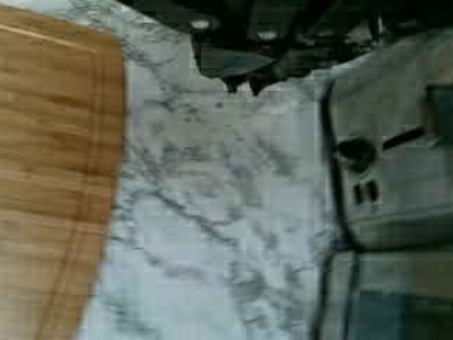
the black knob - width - 2.8 cm
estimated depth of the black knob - 35.9 cm
